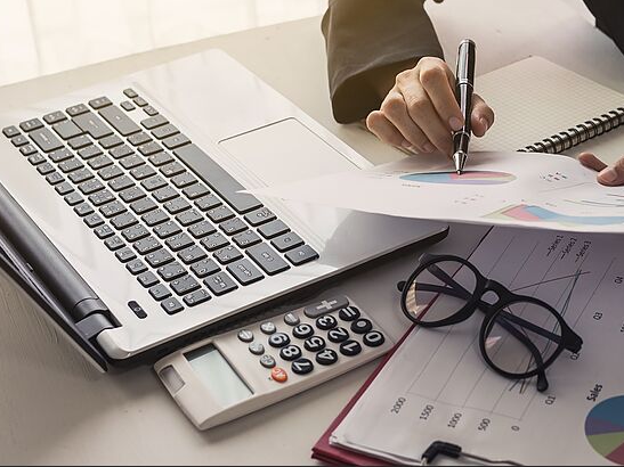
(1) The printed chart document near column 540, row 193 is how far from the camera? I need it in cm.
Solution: around 92.4 cm
